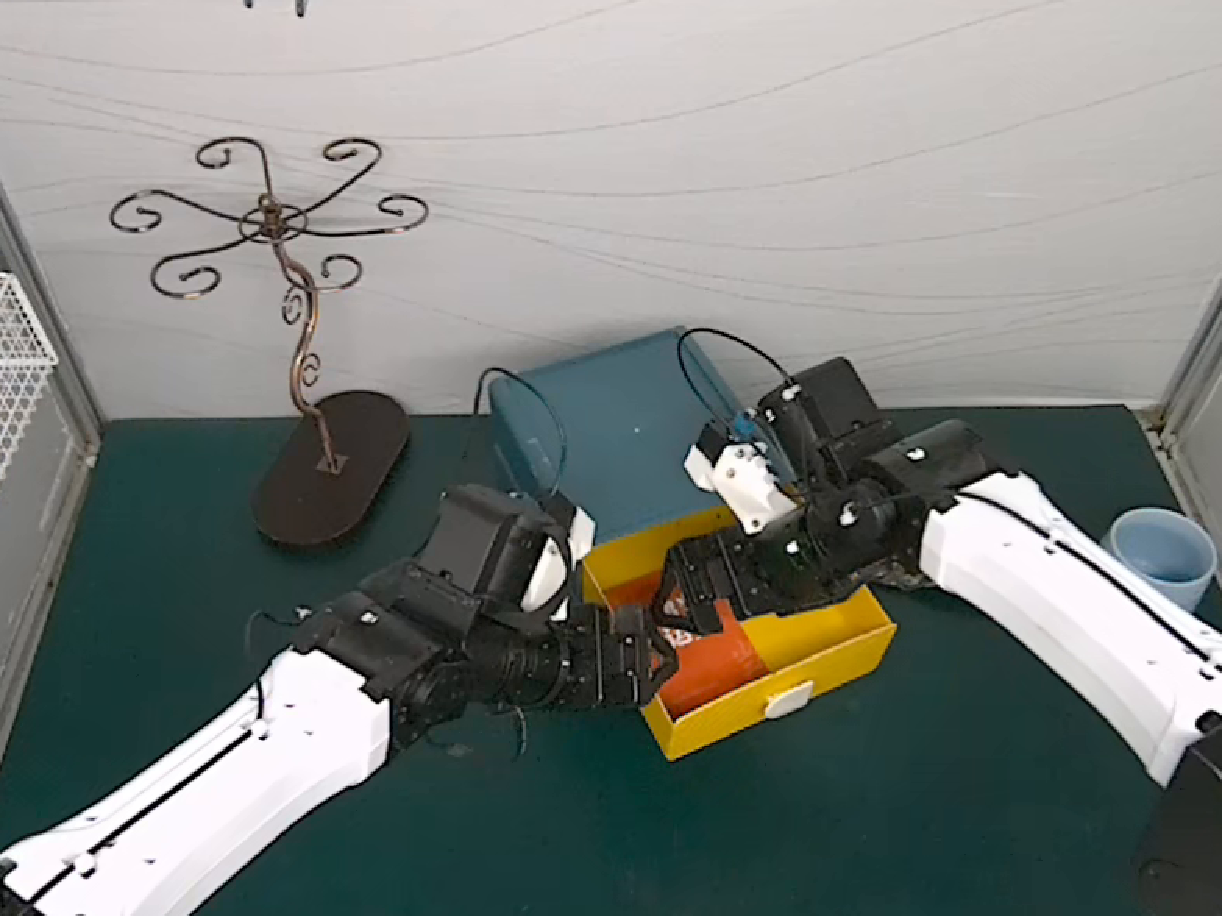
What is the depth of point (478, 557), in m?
0.63
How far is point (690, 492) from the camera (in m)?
0.84
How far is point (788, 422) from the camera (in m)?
0.72
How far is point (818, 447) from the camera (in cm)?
70.0
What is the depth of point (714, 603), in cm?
78.1
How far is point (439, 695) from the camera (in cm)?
59.2
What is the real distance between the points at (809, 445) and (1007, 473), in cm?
12.4
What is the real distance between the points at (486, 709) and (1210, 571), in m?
0.69
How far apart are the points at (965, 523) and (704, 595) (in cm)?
21.4
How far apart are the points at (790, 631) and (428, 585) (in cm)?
35.6
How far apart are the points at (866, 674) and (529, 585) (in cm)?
32.7
